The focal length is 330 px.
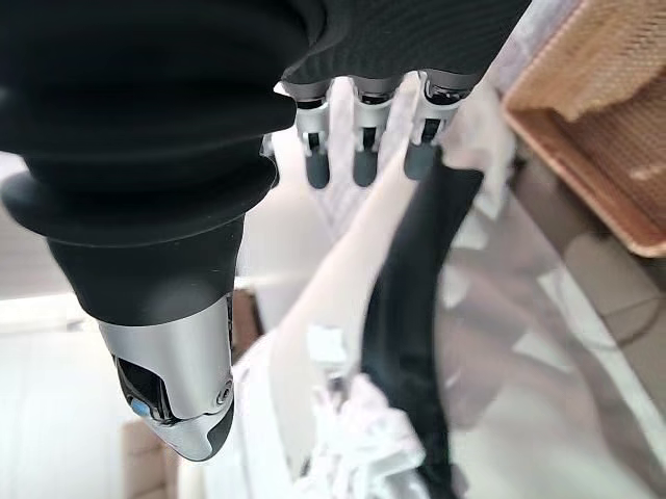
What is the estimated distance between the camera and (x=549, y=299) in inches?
16.60

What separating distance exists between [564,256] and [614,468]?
0.773 feet

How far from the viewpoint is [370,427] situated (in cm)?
38.3

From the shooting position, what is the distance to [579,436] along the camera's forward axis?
339 mm

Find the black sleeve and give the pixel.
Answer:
[406,301]

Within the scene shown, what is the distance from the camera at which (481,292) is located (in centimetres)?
41.1

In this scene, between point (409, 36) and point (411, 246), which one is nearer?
point (409, 36)

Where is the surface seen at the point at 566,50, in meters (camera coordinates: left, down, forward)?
(-0.314, -0.273, 0.421)

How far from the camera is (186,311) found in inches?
2.77

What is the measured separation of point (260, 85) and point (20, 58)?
0.118ft

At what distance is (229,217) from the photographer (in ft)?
0.209

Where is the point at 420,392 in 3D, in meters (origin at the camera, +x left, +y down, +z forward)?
(-0.116, 0.147, 0.380)

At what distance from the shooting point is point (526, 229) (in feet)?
1.495

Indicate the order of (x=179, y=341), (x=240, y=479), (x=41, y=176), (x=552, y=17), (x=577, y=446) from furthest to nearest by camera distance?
(x=240, y=479), (x=552, y=17), (x=577, y=446), (x=179, y=341), (x=41, y=176)

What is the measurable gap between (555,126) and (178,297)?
23.49 inches

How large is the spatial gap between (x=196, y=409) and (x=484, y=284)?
1.352 ft

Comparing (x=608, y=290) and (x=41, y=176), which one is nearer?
(x=41, y=176)

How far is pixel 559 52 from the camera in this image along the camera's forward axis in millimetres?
422
